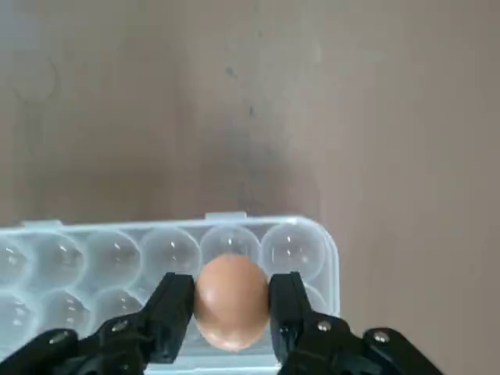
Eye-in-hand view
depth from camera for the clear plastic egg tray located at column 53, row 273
approximately 25.5 cm
